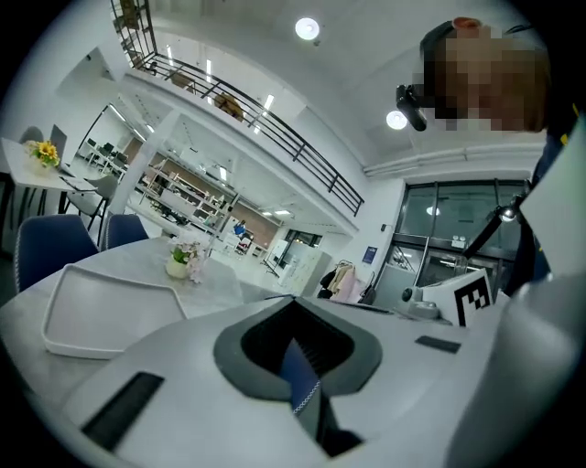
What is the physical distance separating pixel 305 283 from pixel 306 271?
372 mm

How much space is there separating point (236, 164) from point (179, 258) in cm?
364.9

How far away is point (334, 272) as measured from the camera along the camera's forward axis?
3.22 metres

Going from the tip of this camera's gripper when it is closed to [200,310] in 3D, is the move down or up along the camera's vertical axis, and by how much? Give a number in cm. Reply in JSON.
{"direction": "down", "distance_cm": 25.0}

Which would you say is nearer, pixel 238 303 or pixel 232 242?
pixel 238 303

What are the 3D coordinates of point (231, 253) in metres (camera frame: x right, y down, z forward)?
(-2.459, 0.900, 5.114)

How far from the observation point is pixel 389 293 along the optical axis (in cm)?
259.9

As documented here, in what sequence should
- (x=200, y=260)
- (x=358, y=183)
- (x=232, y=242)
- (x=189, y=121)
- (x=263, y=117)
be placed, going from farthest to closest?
(x=232, y=242) → (x=358, y=183) → (x=263, y=117) → (x=189, y=121) → (x=200, y=260)

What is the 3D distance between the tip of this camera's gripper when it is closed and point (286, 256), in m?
6.00

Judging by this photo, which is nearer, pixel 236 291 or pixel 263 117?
pixel 236 291

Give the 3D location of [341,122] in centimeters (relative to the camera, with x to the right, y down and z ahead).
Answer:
(141.9, -320.7, 328.7)

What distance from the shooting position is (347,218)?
142.42 inches

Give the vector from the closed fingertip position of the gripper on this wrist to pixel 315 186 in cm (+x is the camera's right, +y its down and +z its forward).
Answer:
(48.7, -107.4, 289.3)

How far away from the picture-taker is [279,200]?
15.252 ft

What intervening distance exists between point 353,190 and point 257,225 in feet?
15.11

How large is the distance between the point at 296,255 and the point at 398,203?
12.953 feet

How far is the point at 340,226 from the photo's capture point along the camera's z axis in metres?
3.65

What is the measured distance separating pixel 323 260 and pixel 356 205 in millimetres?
2051

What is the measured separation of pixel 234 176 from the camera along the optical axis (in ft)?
14.34

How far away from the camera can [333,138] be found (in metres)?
3.53

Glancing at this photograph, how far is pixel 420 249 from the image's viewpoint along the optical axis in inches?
97.03

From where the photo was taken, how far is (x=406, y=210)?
314.6 cm

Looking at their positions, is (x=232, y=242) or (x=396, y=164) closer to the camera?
(x=396, y=164)

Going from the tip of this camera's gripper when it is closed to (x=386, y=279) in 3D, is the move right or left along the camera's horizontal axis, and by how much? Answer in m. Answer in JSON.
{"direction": "right", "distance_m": 2.222}

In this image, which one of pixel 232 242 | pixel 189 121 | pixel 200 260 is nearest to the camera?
pixel 200 260

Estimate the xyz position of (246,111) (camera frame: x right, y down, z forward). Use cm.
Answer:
(-102.4, -263.7, 235.8)

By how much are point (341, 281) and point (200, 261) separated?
286.0cm
